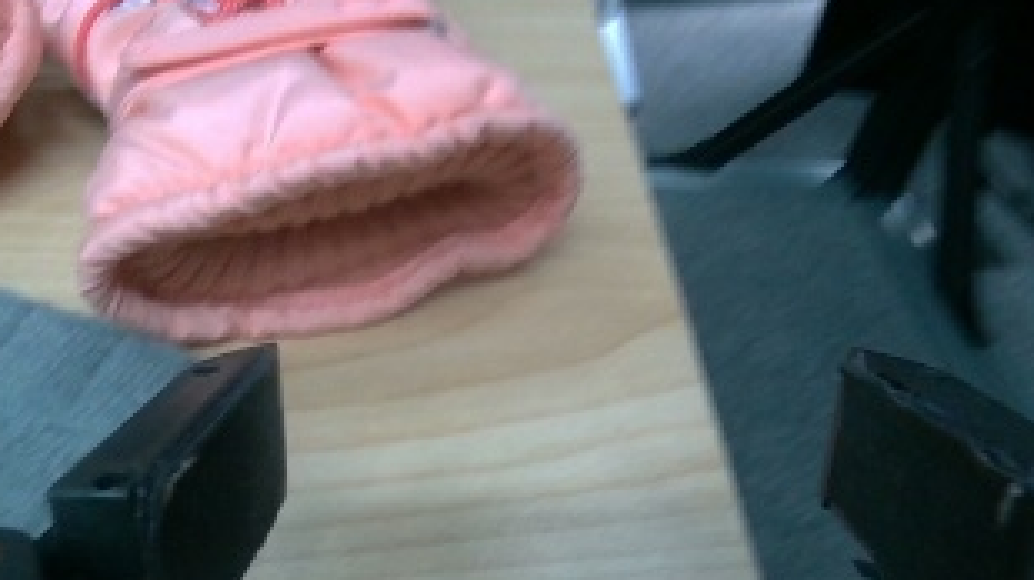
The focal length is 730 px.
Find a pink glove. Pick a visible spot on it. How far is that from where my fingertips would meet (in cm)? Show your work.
Where the fingertips would meet: pixel (539, 398), depth ≈ 11.2 cm
Pink glove: pixel (338, 168), depth ≈ 12.8 cm
Forward = object depth − fingertip depth = 12.8 − 11.2 = 1.6 cm
Right of the fingertips ≈ -3.4 cm
Down from the fingertips ≈ -4.0 cm
Straight-line distance = √(forward² + right² + down²) = √(1.6² + (-3.4)² + (-4.0)²) = 5.5 cm
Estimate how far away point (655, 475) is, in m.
0.139
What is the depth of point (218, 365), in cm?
9.3
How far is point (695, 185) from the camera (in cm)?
123.7
